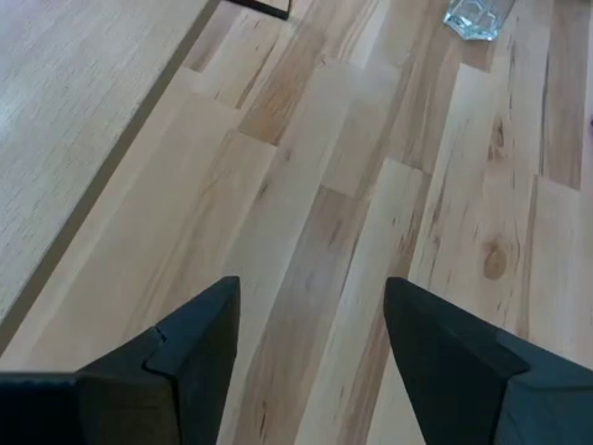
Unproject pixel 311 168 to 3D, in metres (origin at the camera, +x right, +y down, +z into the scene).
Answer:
(0.013, -0.045, 0.335)

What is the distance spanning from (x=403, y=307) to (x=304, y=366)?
0.638 ft

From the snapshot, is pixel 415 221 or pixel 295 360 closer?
pixel 295 360

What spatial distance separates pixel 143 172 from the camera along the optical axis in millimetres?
310

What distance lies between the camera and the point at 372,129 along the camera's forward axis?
0.361m

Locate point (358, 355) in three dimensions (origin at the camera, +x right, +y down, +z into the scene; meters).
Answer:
(0.043, 0.093, 0.279)

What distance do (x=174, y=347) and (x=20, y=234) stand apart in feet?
0.337

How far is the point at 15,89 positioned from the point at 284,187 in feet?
0.652

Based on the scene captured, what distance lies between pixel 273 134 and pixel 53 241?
23.2 cm

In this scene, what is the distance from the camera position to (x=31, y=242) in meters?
0.133

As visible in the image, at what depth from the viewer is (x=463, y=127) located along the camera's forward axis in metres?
0.378

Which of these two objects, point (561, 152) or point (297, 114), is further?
point (561, 152)

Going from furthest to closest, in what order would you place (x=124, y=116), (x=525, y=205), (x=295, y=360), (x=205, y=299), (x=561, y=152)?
(x=561, y=152)
(x=525, y=205)
(x=295, y=360)
(x=124, y=116)
(x=205, y=299)

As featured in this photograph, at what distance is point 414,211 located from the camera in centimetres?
33.3

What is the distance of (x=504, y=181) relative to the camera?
0.361 m

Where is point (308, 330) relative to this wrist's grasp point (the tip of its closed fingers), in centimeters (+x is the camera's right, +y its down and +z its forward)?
(0.2, 5.6, 17.1)

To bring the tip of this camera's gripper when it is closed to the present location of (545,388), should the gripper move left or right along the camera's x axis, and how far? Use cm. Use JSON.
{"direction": "right", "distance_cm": 2.7}

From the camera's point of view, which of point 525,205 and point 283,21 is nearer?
point 525,205

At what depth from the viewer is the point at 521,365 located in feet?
0.208

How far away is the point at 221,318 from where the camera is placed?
0.081 meters

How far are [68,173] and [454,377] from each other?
5.59 inches

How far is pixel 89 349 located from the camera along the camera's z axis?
253 mm

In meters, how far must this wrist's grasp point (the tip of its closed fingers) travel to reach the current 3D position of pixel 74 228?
0.097

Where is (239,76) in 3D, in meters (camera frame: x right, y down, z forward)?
(-0.052, -0.133, 0.363)

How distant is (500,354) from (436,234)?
0.274 meters

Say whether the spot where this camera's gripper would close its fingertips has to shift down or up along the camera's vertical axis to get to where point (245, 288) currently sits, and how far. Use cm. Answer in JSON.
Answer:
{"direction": "down", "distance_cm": 2.7}

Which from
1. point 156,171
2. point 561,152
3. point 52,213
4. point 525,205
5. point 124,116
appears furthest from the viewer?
point 561,152
